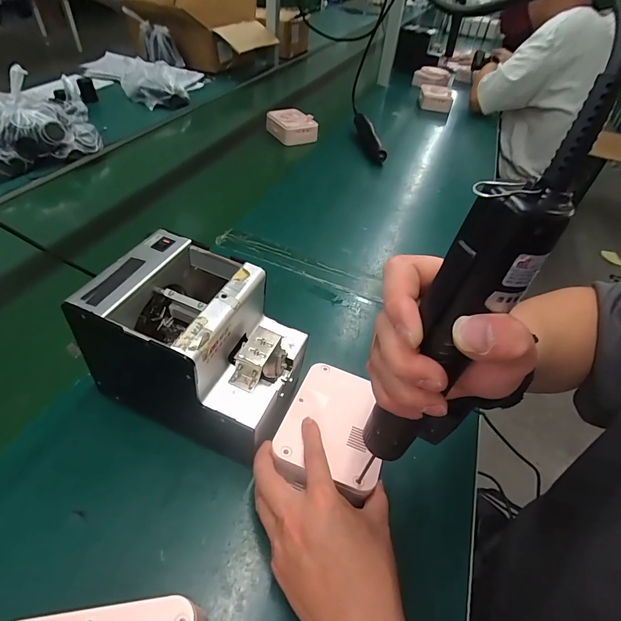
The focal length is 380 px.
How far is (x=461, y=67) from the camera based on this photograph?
1504mm

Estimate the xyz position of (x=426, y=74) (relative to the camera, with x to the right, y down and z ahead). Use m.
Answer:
(0.420, -0.857, 1.377)

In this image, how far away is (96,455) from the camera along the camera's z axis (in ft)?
1.193

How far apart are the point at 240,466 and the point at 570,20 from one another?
1420mm

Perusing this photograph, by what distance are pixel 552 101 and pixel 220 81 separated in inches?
41.35

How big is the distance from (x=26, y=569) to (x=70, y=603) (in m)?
0.047

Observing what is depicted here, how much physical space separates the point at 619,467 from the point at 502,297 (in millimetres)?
232

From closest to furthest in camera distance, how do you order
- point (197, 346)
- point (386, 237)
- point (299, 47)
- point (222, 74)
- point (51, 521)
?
point (197, 346)
point (51, 521)
point (386, 237)
point (222, 74)
point (299, 47)

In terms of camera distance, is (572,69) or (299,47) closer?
(572,69)

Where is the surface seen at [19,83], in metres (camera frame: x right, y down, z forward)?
(-0.555, -0.432, 0.724)

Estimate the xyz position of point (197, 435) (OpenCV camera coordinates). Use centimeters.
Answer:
(-11.7, 12.9, 39.2)

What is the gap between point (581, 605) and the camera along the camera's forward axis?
257 mm

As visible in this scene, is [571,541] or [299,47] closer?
[571,541]

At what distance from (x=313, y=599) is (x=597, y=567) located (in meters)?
0.196

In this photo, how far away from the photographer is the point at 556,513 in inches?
15.27

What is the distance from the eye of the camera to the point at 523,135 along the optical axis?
1259mm

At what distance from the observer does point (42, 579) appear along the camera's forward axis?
29.9 centimetres

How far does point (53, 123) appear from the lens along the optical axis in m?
0.737

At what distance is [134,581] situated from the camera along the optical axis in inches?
12.13

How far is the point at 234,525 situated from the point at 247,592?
5.2 cm

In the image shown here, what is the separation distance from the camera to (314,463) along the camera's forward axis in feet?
0.989

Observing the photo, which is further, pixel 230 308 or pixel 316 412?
pixel 316 412

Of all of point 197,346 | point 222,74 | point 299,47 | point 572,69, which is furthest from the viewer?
point 299,47
